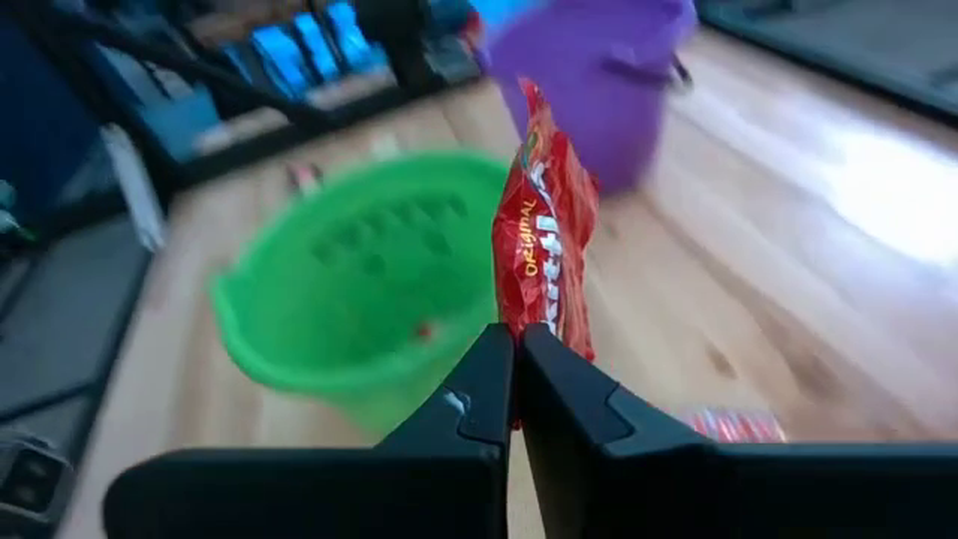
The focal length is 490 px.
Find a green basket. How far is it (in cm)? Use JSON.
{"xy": [364, 270], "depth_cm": 32.7}
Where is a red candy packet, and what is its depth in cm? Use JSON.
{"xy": [544, 223], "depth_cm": 11.9}
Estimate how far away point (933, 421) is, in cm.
24.6
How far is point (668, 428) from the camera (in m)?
0.062
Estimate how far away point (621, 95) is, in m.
0.345
